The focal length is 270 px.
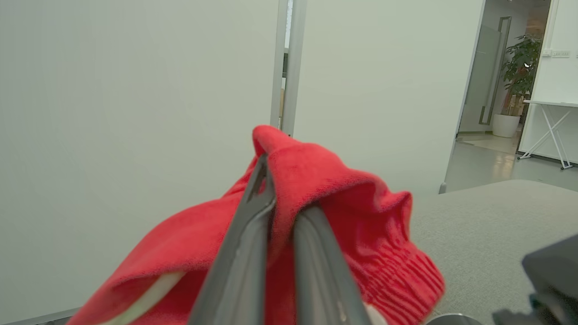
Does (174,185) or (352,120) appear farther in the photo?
(352,120)

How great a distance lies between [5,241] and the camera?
0.522 meters

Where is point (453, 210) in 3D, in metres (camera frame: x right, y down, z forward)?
(0.418, 0.123, 0.724)

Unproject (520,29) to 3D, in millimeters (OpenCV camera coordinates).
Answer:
(3559, -2042, 4139)

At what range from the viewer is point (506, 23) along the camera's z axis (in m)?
4.035

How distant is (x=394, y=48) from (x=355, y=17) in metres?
0.210

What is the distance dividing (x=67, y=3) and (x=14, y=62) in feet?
0.489

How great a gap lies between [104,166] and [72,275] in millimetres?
276

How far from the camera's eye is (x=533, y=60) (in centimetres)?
391.9

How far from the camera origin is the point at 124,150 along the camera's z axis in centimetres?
60.4

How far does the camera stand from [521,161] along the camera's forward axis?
3320mm

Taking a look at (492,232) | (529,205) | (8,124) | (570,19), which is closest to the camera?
(8,124)

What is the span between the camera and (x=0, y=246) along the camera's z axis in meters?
0.520

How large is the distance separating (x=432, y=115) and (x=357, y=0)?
1.993 ft

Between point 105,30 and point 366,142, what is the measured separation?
854 mm

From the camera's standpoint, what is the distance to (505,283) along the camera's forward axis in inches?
18.52

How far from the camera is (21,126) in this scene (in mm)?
485

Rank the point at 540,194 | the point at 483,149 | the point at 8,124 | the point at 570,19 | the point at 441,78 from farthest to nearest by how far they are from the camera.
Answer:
1. the point at 483,149
2. the point at 570,19
3. the point at 441,78
4. the point at 540,194
5. the point at 8,124

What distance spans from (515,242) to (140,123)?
854mm

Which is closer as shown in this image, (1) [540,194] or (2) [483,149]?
(1) [540,194]

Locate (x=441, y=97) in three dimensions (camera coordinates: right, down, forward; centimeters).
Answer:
(64.7, -27.8, 117.9)

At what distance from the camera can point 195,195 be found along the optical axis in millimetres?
730
